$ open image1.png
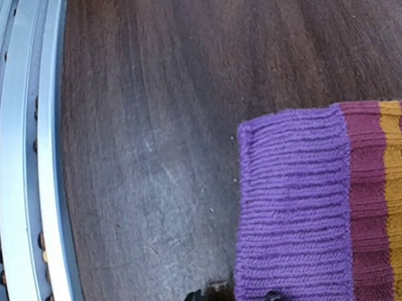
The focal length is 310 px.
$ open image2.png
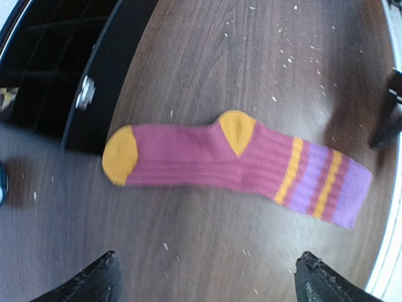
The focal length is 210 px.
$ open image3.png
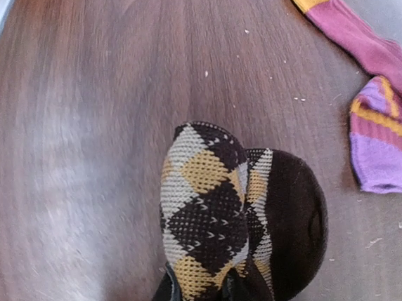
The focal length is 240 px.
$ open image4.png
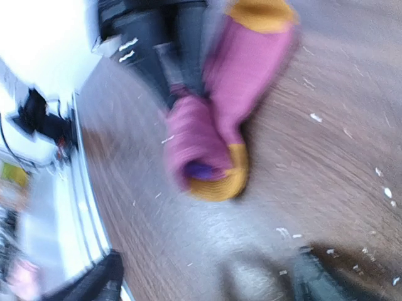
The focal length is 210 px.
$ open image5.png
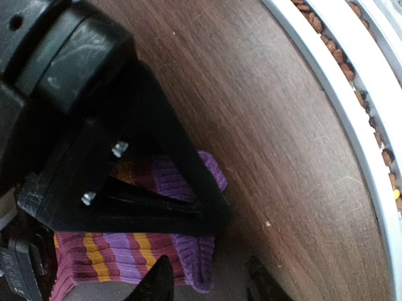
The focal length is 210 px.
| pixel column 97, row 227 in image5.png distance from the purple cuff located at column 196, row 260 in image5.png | 61 mm |
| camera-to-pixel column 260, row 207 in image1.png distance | 97 mm |
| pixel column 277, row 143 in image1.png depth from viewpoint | 102 mm |
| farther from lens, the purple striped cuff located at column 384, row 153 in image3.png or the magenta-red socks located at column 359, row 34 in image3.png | the magenta-red socks |
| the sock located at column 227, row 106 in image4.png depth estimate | 153 mm |
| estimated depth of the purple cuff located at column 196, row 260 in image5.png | 107 mm |
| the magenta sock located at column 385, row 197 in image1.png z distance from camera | 89 mm |
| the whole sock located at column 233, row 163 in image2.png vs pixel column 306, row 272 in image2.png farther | the whole sock located at column 233, row 163 in image2.png |
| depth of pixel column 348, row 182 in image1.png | 93 mm |
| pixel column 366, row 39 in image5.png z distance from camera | 79 mm |
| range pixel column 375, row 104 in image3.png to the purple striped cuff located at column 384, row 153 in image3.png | 37 mm |
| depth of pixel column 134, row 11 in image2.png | 225 mm |
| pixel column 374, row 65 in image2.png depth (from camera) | 228 mm |
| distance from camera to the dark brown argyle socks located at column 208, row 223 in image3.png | 76 mm |
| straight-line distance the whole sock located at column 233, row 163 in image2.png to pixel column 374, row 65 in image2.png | 267 mm |
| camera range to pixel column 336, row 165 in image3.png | 136 mm |
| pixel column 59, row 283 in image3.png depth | 87 mm |
